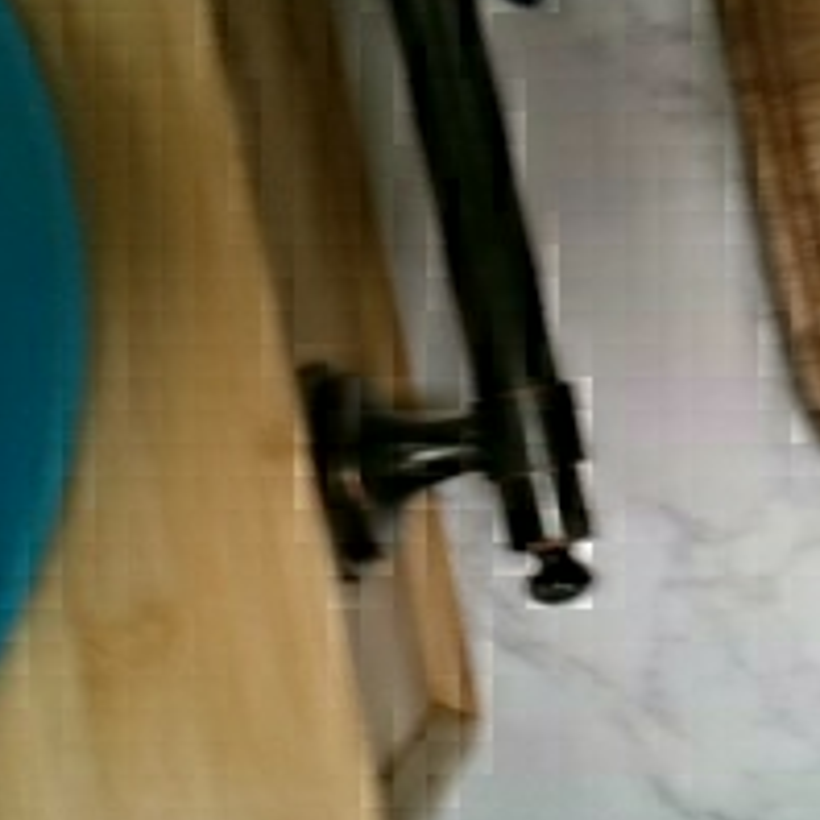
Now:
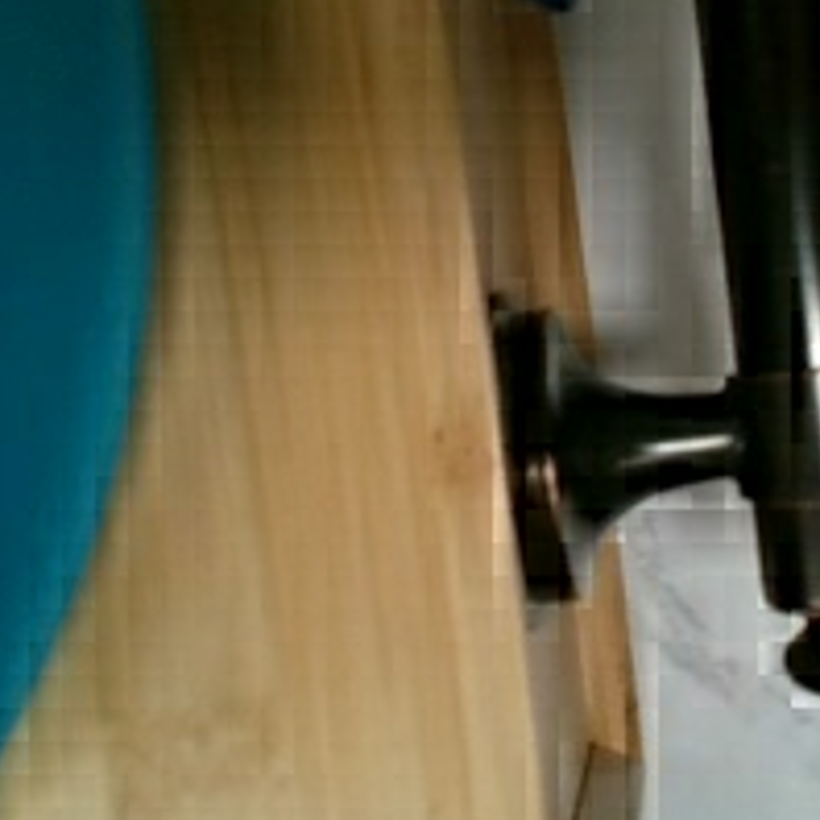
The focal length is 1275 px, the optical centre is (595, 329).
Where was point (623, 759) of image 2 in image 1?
[459, 713]
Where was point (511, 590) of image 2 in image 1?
[314, 528]
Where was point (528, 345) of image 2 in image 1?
[329, 390]
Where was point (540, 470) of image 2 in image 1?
[346, 473]
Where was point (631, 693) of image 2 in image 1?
[467, 668]
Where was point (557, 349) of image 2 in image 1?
[357, 396]
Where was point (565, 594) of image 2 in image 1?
[371, 553]
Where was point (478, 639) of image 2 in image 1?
[294, 553]
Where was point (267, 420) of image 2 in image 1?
[164, 436]
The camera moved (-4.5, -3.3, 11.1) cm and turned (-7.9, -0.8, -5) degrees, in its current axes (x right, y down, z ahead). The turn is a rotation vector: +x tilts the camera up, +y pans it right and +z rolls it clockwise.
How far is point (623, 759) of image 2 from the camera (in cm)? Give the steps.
In image 1: (459, 713)
Lens distortion: small
Without the rotation = (459, 713) rotated by (7.9, 0.8, 5) degrees = (456, 516)
Shift in y = 516 − 759 = -243 px
Pixels from centre = 516 − 329 = 187 px
Depth = (focal length × move down − pixels from centre × move ahead) ÷ shift = (1275 × (-3.3) − 187 × 11.1) ÷ (-243) = (-4207.5 − 2075.7) ÷ (-243) = -6283.2 ÷ (-243) = 25.9 cm
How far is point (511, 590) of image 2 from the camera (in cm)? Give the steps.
In image 1: (314, 528)
Lens distortion: small
Without the rotation = (314, 528) rotated by (7.9, 0.8, 5) degrees = (327, 326)
Shift in y = 326 − 590 = -264 px
Pixels from centre = 326 − 329 = -3 px
Depth = (focal length × move down − pixels from centre × move ahead) ÷ shift = (1275 × (-3.3) − (-3) × 11.1) ÷ (-264) = (-4207.5 − (-33.3)) ÷ (-264) = -4174.2 ÷ (-264) = 15.8 cm
